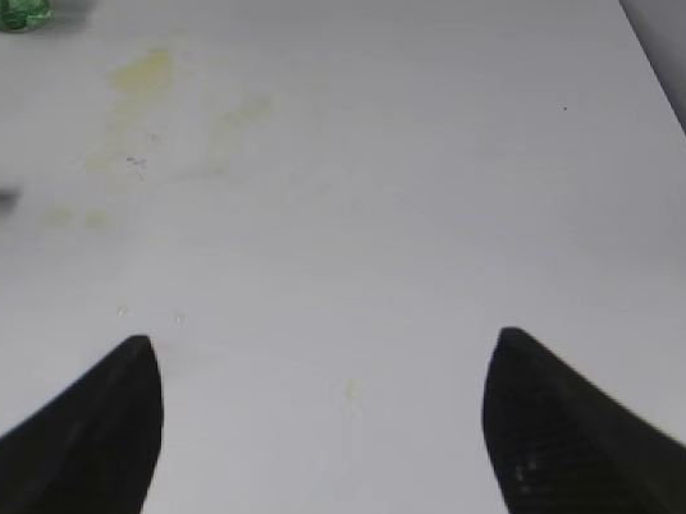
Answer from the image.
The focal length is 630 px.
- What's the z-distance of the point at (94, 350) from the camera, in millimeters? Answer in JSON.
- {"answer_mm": 345}
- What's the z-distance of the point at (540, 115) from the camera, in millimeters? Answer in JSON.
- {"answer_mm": 479}
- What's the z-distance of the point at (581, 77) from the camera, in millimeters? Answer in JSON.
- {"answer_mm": 509}
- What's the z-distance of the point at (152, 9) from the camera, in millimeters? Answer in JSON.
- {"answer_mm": 549}
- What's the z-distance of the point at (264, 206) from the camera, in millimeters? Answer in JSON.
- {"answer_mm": 414}
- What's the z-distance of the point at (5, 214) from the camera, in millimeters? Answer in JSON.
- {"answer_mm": 402}
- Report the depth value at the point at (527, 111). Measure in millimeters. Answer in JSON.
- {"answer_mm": 482}
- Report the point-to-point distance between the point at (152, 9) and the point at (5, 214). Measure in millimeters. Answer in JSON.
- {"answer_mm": 245}
